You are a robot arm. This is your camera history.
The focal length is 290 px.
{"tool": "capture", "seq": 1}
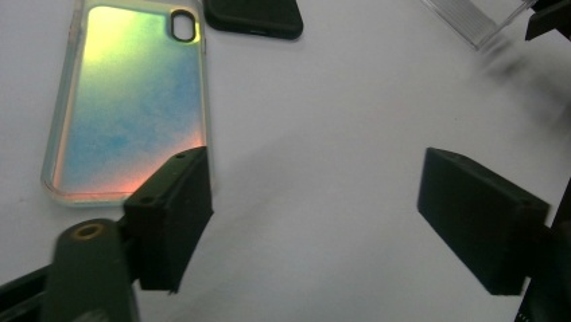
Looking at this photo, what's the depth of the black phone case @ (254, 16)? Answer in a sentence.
The black phone case @ (254, 16) appears at a camera distance of 0.217m.
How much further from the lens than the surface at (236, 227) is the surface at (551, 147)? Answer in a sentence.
The range offset of the surface at (551, 147) beyond the surface at (236, 227) is 0.141m.
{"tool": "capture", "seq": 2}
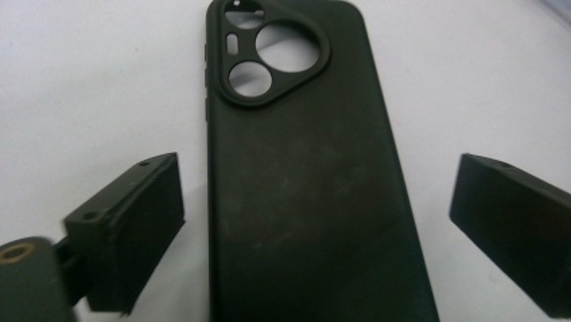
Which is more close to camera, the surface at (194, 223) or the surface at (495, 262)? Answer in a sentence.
Weighing the surface at (194, 223) against the surface at (495, 262) for camera distance, the nearer is the surface at (495, 262).
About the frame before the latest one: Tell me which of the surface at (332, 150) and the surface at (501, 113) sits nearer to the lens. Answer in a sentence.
Comparing how far the surface at (332, 150) and the surface at (501, 113) are from the camera, the nearer is the surface at (332, 150).
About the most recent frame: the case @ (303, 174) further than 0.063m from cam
Yes
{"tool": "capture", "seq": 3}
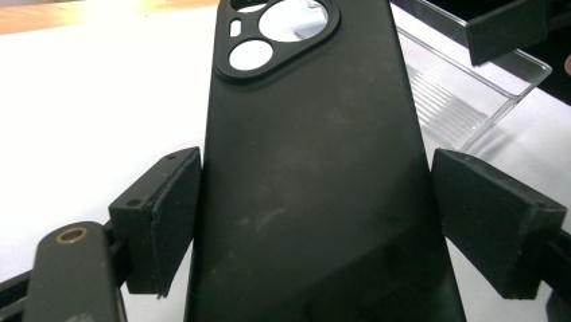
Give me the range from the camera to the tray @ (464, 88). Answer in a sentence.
The camera is separated from the tray @ (464, 88) by 0.354m.
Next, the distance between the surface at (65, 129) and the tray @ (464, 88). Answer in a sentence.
The actual distance between the surface at (65, 129) and the tray @ (464, 88) is close to 0.414m.
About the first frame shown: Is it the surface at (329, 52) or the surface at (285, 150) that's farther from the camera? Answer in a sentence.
Out of the surface at (329, 52) and the surface at (285, 150), the one further from the camera is the surface at (329, 52).
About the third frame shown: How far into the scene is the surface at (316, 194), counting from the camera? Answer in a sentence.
As far as I can tell, the surface at (316, 194) is 0.090m from the camera.
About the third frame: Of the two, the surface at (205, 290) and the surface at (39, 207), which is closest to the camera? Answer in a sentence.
Comparing the surface at (205, 290) and the surface at (39, 207), the smaller distance from the camera belongs to the surface at (205, 290).
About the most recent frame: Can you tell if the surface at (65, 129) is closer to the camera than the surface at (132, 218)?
No
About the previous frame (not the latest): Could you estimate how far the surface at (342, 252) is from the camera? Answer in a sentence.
The surface at (342, 252) sits 0.104m from the camera.
